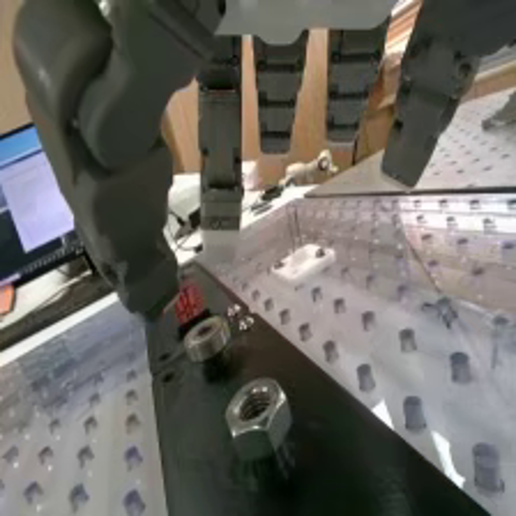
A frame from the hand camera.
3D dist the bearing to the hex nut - 6.2 centimeters
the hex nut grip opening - 1.9 centimeters
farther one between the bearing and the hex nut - The bearing
